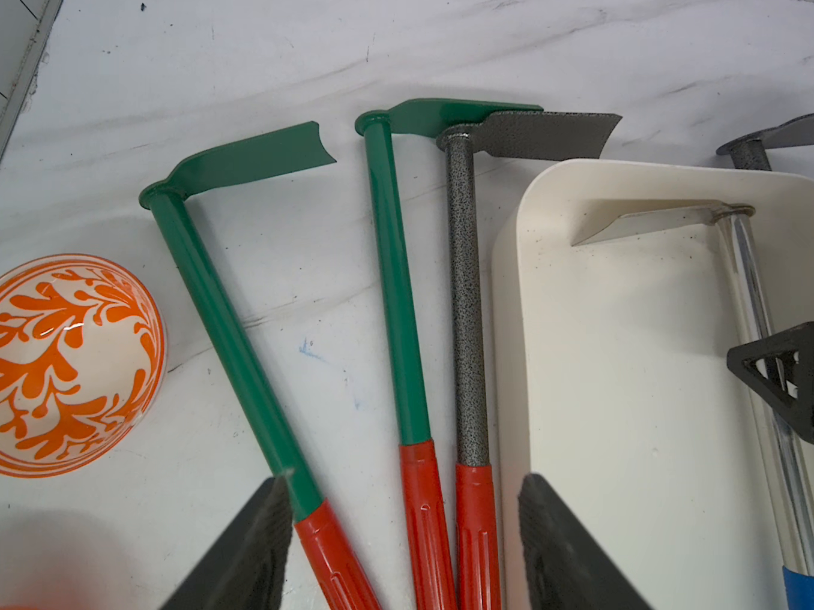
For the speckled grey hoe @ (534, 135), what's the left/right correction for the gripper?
11.5cm right
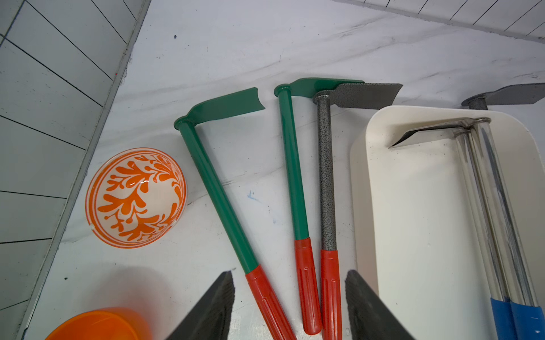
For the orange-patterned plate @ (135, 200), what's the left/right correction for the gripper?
20.1cm left
